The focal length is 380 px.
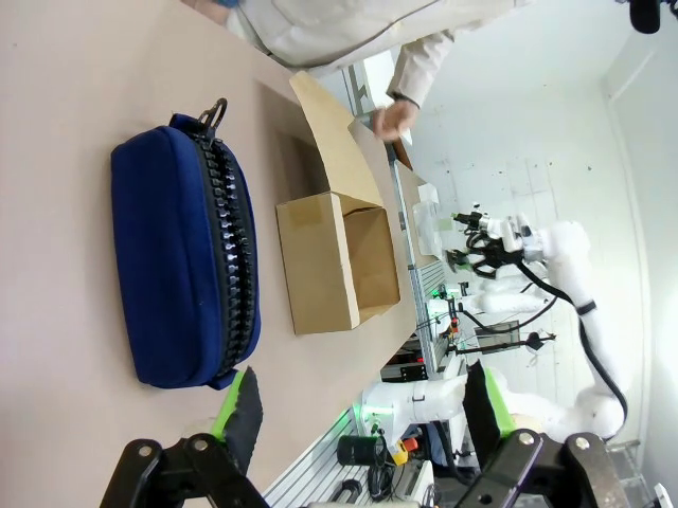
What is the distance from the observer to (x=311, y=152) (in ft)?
2.162

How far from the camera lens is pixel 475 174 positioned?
3.289 meters

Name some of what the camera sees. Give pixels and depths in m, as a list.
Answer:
- pouch (185, 259): 0.252 m

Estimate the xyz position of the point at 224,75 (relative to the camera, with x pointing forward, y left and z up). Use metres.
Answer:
(0.449, 0.152, 0.242)

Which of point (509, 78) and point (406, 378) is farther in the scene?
point (509, 78)

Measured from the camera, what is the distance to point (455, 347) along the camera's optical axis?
2486 millimetres

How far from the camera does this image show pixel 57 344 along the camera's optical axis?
0.709 feet

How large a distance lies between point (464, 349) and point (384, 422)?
164.9 centimetres

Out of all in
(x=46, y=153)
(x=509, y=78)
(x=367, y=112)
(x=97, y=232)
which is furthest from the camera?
(x=509, y=78)

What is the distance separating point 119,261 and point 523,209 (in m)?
3.452

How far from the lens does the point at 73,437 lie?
0.683 ft

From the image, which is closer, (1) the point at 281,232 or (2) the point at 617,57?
(1) the point at 281,232

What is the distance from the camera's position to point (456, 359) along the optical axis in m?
2.423

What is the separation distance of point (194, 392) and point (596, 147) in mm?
3648

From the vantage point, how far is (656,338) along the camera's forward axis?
2.615 metres

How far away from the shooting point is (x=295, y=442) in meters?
0.466

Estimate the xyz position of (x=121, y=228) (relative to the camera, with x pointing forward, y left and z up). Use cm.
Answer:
(27.0, 17.3, 2.5)

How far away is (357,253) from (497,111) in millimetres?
3073
